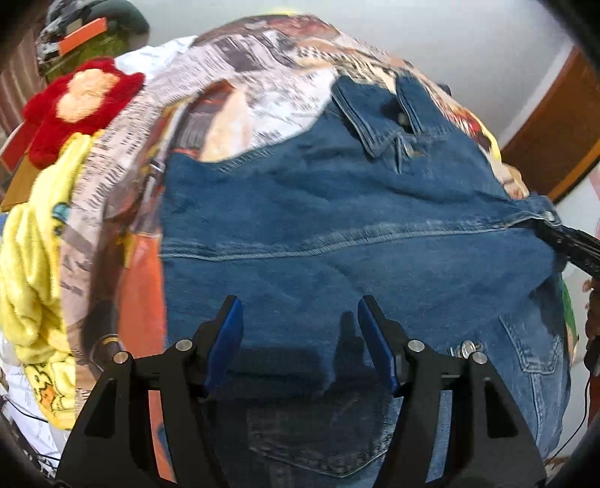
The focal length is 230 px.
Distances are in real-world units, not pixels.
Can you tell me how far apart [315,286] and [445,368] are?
0.107 metres

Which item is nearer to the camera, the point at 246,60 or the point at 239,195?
the point at 239,195

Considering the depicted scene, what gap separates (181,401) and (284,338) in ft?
0.325

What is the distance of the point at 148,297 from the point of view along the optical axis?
0.164 m

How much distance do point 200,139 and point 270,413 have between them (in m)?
0.282

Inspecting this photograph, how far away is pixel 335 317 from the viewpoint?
0.148 metres

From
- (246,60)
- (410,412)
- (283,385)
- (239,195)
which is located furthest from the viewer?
(246,60)

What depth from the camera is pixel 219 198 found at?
19.2cm

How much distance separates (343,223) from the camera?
182 mm

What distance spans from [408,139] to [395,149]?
0.074 feet

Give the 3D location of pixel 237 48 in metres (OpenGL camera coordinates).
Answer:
(-0.135, 0.409, -0.348)

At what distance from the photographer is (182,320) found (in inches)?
5.54

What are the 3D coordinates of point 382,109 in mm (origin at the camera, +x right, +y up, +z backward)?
(92, 148, -218)

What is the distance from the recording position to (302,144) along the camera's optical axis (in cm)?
21.4

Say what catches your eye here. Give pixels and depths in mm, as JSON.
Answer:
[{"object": "printed blanket", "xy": [263, 75], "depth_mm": 314}]

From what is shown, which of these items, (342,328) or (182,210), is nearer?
(342,328)

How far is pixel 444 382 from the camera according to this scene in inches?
2.37

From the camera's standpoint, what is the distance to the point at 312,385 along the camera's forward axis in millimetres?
127
